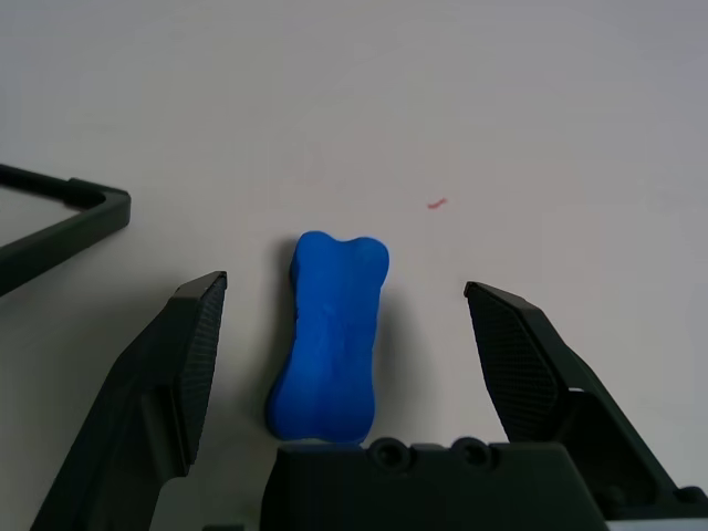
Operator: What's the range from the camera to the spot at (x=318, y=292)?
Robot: In this image, the depth of the spot at (x=318, y=292) is roughly 149 mm.
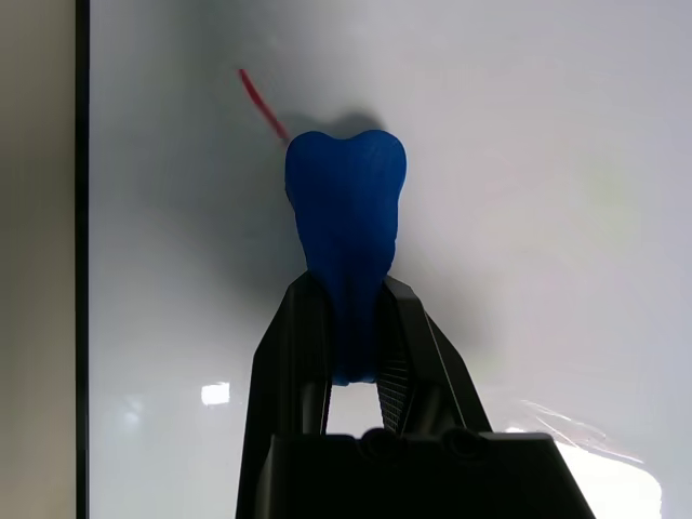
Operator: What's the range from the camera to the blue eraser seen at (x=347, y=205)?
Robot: In this image, the depth of the blue eraser seen at (x=347, y=205) is roughly 118 mm.
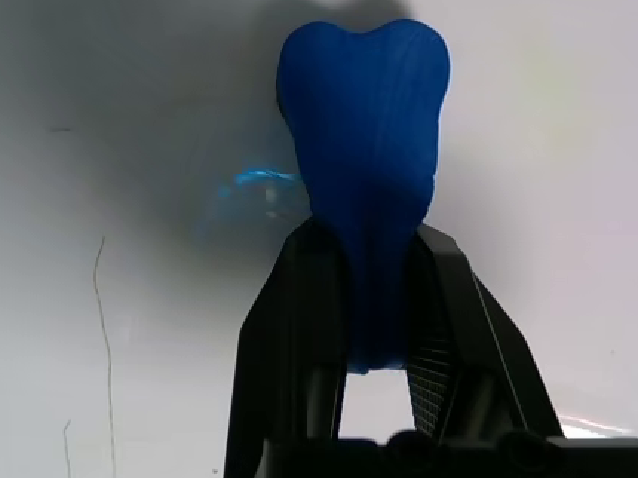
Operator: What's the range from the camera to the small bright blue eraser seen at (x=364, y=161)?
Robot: In this image, the depth of the small bright blue eraser seen at (x=364, y=161) is roughly 118 mm.
